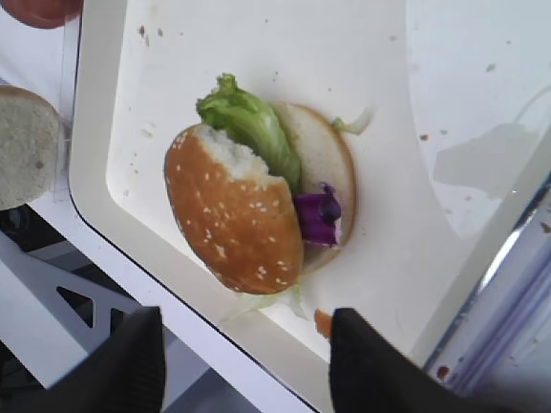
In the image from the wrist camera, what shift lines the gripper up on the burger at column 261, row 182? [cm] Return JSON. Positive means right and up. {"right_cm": 0.6, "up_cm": 1.9}
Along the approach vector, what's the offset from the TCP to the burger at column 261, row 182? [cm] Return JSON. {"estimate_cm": 7.6}
